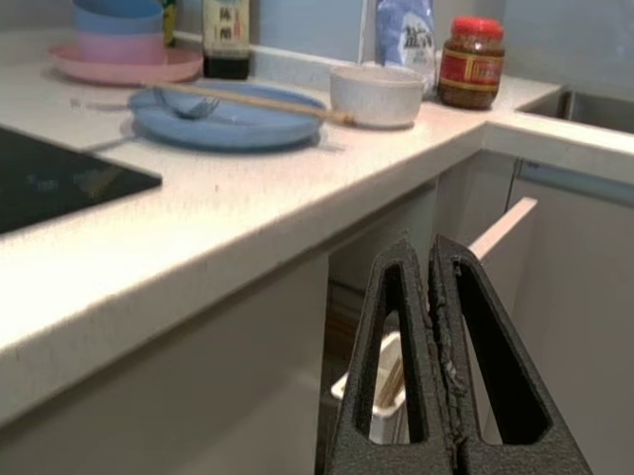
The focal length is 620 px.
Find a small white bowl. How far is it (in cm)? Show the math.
Location: (375, 93)
Edges: (331, 97), (421, 97)
Apparent size = 421 - 331 = 90 px
Real size ≈ 10.4 cm
Distance from the camera = focal length * real size / apparent size = 620 * 10.4 / 90 = 71.6 cm
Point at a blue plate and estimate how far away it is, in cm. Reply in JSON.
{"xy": [210, 131], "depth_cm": 55.6}
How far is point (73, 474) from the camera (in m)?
0.384
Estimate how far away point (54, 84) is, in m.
0.730
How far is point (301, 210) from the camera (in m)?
0.474
